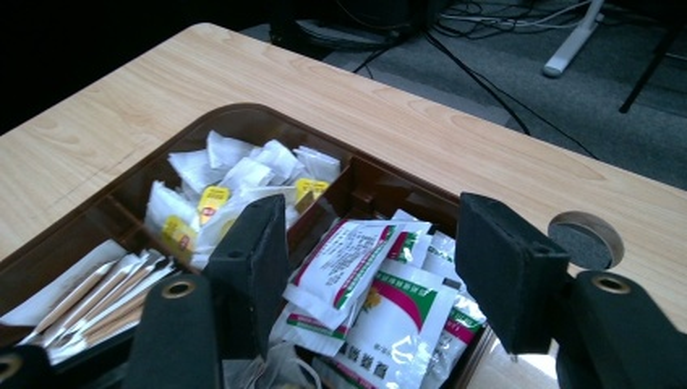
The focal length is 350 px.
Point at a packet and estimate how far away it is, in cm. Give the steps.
Position in the image: (383, 359)
Edges: (360, 314), (428, 360)
Apparent size = sqrt((428 - 360)^2 + (360 - 314)^2) = 82 px
Physical size ≈ 4.3 cm
Depth = focal length * physical size / apparent size = 350 * 4.3 / 82 = 18.4 cm
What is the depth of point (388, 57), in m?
1.599
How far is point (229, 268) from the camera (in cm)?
6.8
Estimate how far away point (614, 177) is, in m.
0.289
